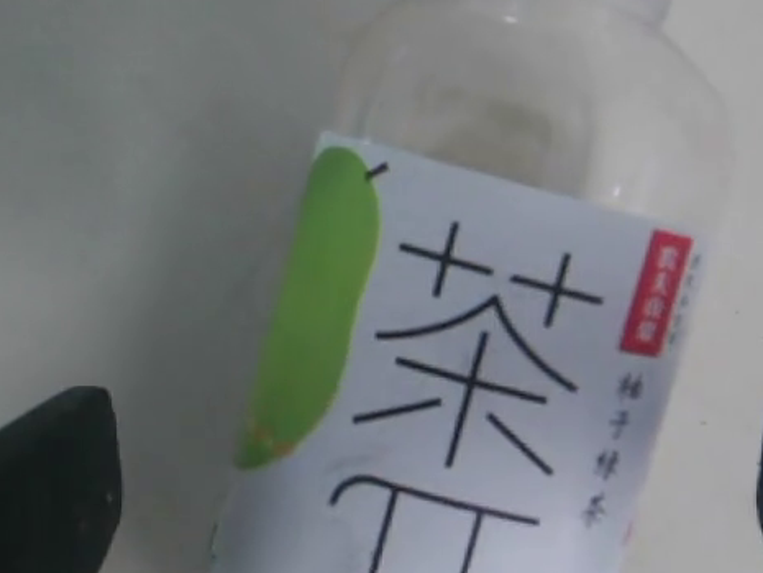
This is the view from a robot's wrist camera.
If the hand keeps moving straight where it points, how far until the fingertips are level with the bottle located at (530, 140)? Around 8 millimeters forward.
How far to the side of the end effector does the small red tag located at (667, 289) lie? Looks like 31 millimeters to the right.
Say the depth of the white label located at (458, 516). 107 millimeters, roughly.
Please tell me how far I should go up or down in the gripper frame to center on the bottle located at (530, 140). 43 millimeters up relative to the gripper axis.
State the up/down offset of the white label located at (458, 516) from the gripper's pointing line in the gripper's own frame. 2 millimeters down.
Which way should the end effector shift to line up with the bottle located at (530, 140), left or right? Pretty sure it's right.
